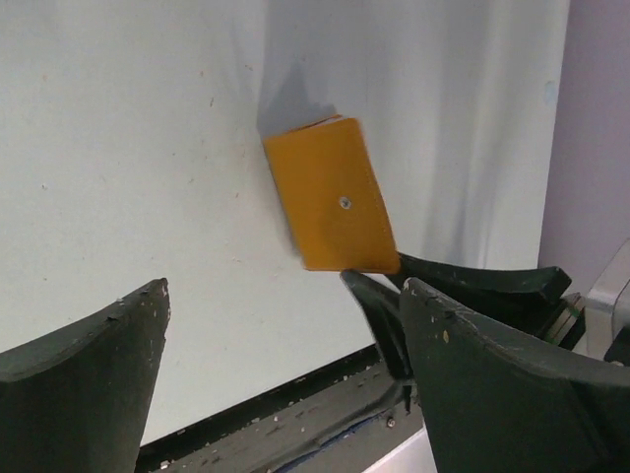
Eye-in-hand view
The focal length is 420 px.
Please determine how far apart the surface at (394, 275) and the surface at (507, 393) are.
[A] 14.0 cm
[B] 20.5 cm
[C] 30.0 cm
[B] 20.5 cm
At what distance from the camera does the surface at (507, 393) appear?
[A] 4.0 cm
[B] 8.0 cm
[B] 8.0 cm
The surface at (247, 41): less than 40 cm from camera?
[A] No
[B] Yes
[B] Yes
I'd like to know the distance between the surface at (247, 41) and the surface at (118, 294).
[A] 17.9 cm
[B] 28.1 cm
[A] 17.9 cm
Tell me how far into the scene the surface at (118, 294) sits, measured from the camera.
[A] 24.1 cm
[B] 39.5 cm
[A] 24.1 cm
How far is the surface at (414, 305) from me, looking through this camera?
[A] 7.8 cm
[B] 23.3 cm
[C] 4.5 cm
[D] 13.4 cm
[D] 13.4 cm
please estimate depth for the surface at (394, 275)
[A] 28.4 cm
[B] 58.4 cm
[A] 28.4 cm
